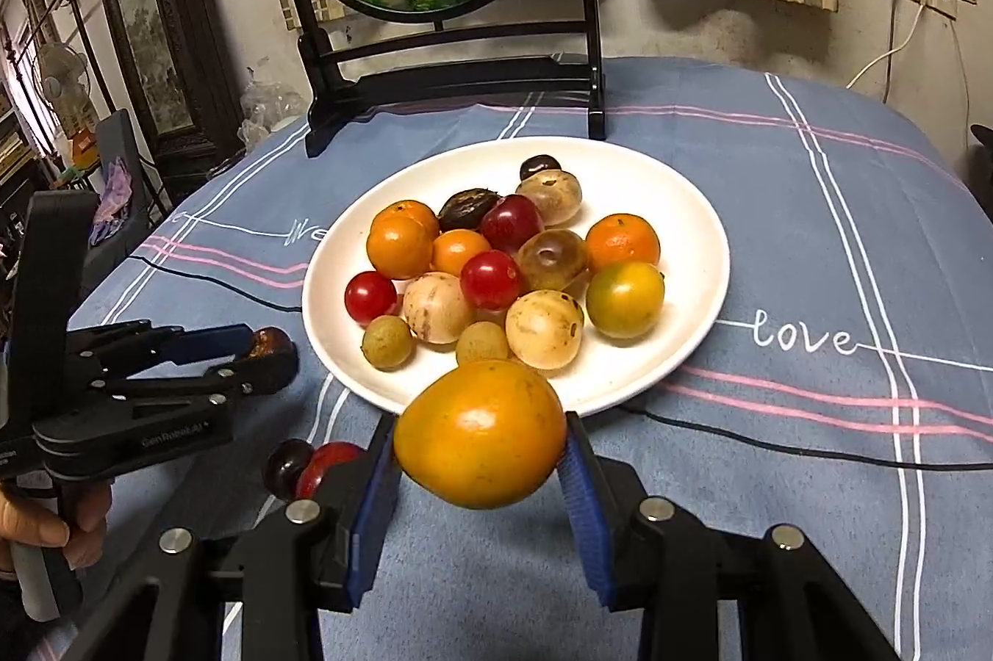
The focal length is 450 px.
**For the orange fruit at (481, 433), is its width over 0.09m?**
no

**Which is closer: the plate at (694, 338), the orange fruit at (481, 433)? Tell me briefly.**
Looks like the orange fruit.

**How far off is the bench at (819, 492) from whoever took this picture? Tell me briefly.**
The depth is 0.148m.

